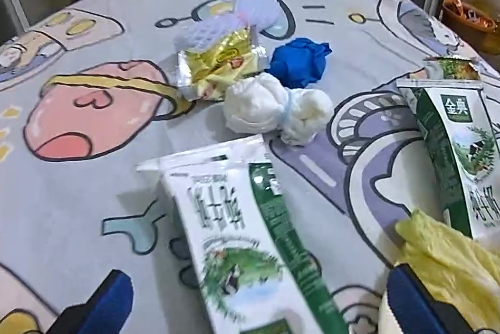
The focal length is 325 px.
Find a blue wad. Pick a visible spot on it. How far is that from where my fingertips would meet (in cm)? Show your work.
Where the fingertips would meet: at (258, 266), depth ≈ 13.1 cm
Blue wad: at (300, 62), depth ≈ 26.7 cm
Forward = object depth - fingertip depth = 26.7 - 13.1 = 13.6 cm
Right of the fingertips ≈ 3.5 cm
Down from the fingertips ≈ -13.7 cm
Total distance = √(forward² + right² + down²) = √(13.6² + 3.5² + (-13.7)²) = 19.6 cm
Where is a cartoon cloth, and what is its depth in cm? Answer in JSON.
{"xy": [49, 192], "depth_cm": 22.2}
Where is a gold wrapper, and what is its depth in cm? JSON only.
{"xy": [218, 65], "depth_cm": 25.4}
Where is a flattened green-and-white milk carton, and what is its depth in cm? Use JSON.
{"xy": [260, 276], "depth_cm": 16.5}
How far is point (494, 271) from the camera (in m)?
0.147
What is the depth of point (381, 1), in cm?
40.7
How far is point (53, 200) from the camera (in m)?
0.218
